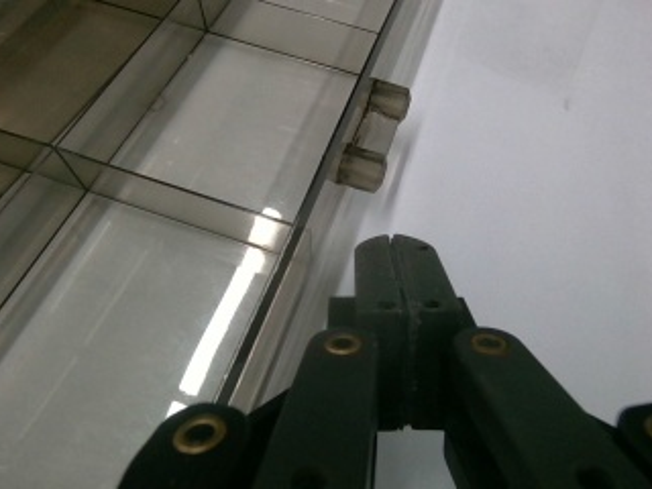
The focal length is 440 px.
Estimate the distance that separates the point at 56,186 and the point at 628,320. I need it in centimeters. Leave out the unit.
Answer: 16
Is the point at 245,35 farther from the camera than the point at 56,186? Reply YES or NO.
Answer: YES
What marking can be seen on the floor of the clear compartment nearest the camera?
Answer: A bright streak of reflected light
Which is closer: the drawer handle near 371,135, the point at 620,351?
Answer: point at 620,351
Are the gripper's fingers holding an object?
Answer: No, the gripper's fingers are closed together with nothing between them.
How far apart are the drawer handle near 371,135 and the point at 245,35 in real space, point to point? I need it in centimeters. Leave out the unit.
Answer: 6
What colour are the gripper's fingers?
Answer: Black
